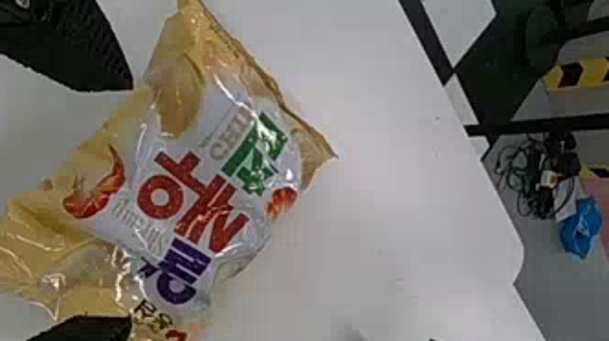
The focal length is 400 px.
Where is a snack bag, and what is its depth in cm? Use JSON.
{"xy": [118, 242], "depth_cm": 24.9}
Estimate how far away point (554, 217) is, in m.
2.138
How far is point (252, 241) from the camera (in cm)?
28.6
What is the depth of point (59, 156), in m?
0.296
